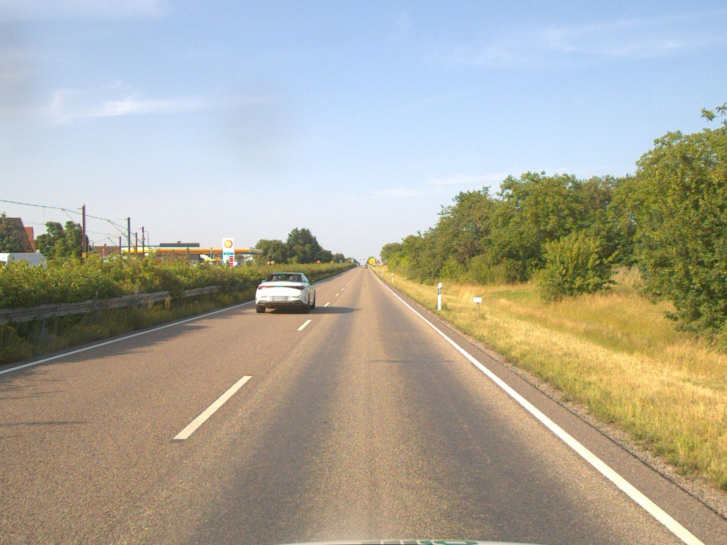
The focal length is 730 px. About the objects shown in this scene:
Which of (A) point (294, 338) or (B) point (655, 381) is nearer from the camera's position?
(B) point (655, 381)

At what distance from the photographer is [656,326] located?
2495 centimetres

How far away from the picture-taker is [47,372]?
1089 cm

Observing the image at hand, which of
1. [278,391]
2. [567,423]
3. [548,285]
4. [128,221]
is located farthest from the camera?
[128,221]

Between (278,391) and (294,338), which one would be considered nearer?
(278,391)

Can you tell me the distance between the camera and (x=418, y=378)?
1049cm

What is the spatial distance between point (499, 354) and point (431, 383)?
14.4 feet

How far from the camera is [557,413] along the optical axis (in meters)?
7.84

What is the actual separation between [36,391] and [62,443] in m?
3.31

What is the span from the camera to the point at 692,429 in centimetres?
729

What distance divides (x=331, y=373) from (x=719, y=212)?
50.3 ft

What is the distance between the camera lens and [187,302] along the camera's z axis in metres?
26.2

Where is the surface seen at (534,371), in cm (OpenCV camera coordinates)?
(270, 149, 1156)

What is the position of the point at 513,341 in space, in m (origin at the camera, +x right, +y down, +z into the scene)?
(3.38, 1.47, 16.44)

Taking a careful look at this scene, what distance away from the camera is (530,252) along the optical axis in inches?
2698

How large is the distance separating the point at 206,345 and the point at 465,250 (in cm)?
6282

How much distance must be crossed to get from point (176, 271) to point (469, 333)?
12.9 meters

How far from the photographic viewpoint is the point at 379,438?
6720 millimetres

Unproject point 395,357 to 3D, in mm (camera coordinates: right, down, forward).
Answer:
(582, 1443, 13061)

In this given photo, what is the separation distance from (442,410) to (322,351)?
573 cm

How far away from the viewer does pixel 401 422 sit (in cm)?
752

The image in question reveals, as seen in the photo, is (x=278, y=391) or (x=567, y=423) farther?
(x=278, y=391)

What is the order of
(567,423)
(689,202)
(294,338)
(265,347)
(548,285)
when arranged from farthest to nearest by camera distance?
(548,285) → (689,202) → (294,338) → (265,347) → (567,423)
